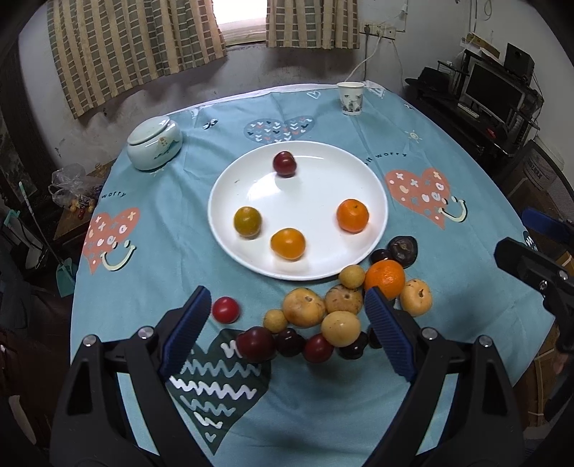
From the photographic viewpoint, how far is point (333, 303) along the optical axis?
0.218 metres

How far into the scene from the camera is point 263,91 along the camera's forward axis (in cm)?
60.1

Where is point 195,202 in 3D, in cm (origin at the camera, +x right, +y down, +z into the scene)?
(-15.0, -4.2, 34.0)

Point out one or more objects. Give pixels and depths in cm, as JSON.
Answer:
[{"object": "lone red fruit", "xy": [225, 309], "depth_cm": 22.3}, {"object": "white plate", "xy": [323, 172], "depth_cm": 36.2}]

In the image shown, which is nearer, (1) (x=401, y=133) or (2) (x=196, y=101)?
(1) (x=401, y=133)

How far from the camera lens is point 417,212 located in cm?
31.6

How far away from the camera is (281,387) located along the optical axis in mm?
187

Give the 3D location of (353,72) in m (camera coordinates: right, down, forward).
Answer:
(0.373, -0.869, 0.974)

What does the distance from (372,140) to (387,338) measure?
447 mm

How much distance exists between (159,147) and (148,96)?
809mm

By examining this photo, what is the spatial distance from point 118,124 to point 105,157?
0.787 ft

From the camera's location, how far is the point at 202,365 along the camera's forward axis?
0.657 feet

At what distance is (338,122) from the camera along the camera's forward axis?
0.477m

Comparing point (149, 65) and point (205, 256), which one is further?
point (149, 65)

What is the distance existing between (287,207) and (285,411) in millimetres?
269

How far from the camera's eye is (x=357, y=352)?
0.192 m

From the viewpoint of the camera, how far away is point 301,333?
0.738 feet

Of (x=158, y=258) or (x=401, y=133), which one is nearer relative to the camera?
(x=158, y=258)
